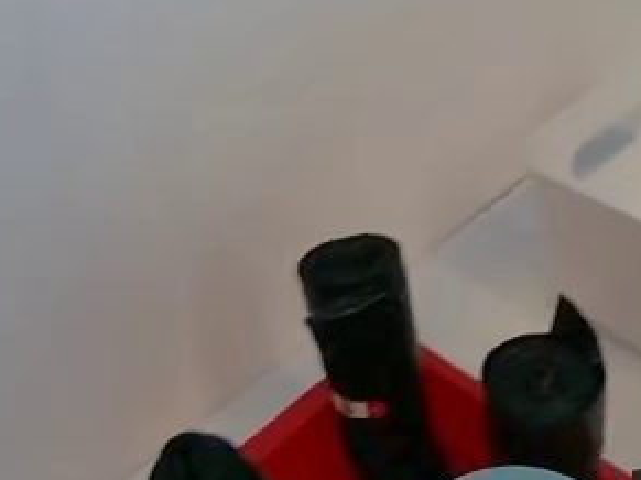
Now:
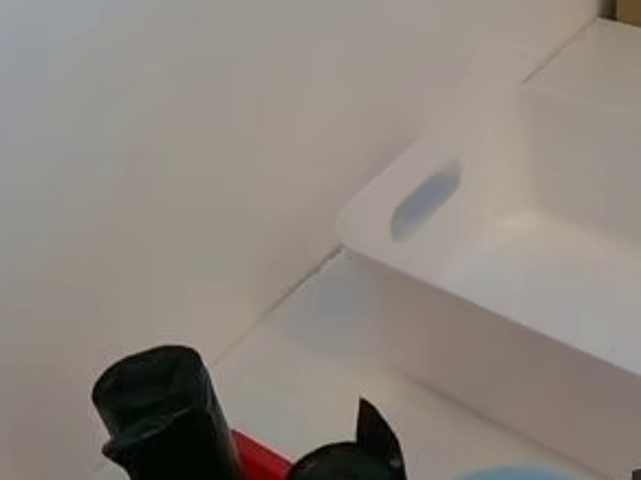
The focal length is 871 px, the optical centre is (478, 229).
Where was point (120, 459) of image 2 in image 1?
[318, 332]
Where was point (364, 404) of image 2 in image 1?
[563, 302]
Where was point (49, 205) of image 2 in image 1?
[258, 103]
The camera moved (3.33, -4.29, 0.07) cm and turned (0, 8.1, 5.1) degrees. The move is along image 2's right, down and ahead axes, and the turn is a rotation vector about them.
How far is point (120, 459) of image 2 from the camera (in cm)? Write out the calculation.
Match in image 1: (318, 332)
Lens distortion: small
Corrected for the turn = (318, 332) rotated by (0, -8.1, -5.1) degrees = (197, 356)
Shift in y = 356 - 459 = -103 px
Pixels from centre = 356 - 229 = 127 px
Depth = (focal length * move down - pixels from centre * move ahead) / shift = (871 * (-4.29) - 127 * 0.07) / (-103) = (-3736.59 - 8.89) / (-103) = -3745.48 / (-103) = 36.4 cm
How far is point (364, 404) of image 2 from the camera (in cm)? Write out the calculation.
Match in image 1: (563, 302)
Lens distortion: small
Corrected for the turn = (563, 302) rotated by (0, -8.1, -5.1) degrees = (446, 299)
Shift in y = 299 - 404 = -105 px
Pixels from centre = 299 - 229 = 70 px
Depth = (focal length * move down - pixels from centre * move ahead) / shift = (871 * (-4.29) - 70 * 0.07) / (-105) = (-3736.59 - 4.9) / (-105) = -3741.49 / (-105) = 35.6 cm
